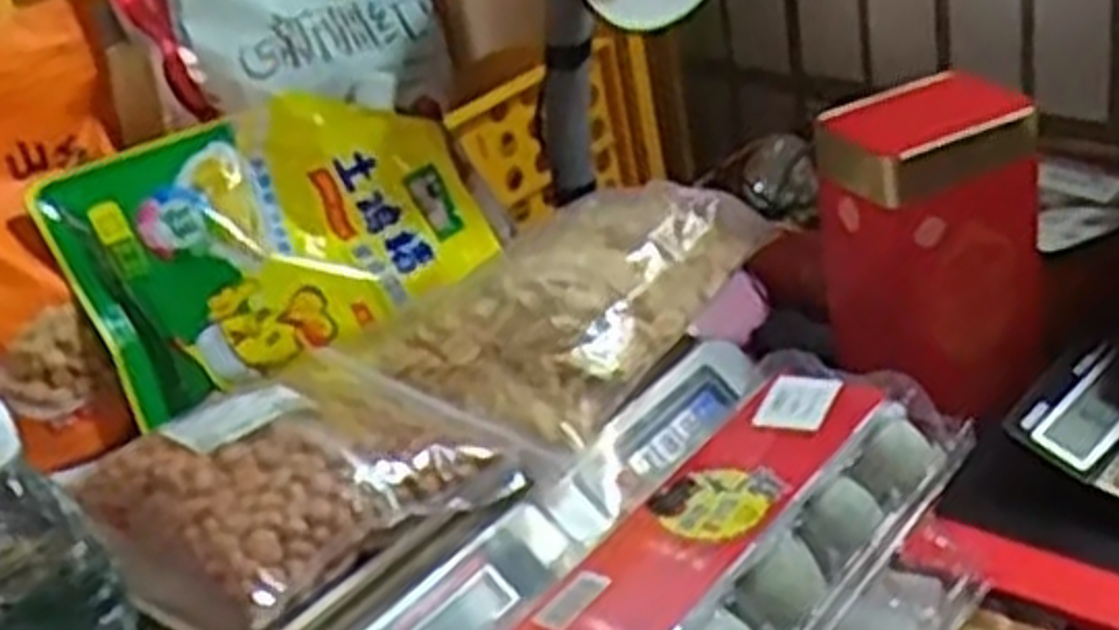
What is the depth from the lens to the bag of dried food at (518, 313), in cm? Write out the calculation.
Edge pixels: (309, 356), (774, 228)
Real size across the view: about 23.2 cm
Size in the image = sqrt((774 - 309)^2 + (356 - 228)^2) = 482 px
Focal length: about 1410 px
Distance = focal length * real size / size in the image = 1410 * 23.2 / 482 = 67.9 cm
